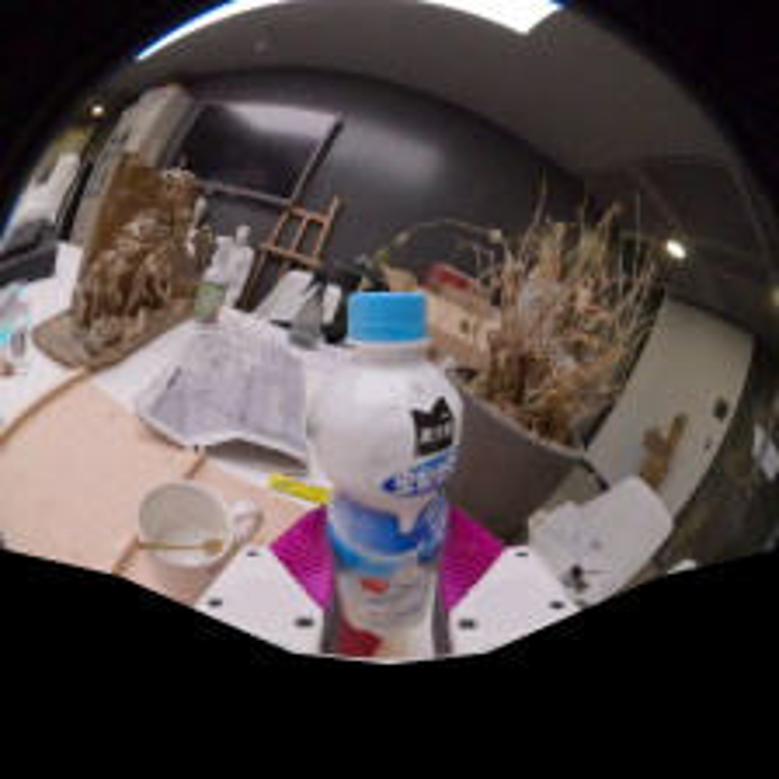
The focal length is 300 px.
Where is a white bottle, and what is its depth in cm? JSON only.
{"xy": [387, 471], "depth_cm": 8.6}
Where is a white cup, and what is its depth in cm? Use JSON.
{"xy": [186, 526], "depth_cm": 21.9}
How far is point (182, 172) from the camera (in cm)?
39.6
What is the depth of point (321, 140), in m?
1.678
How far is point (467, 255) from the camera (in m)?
2.167
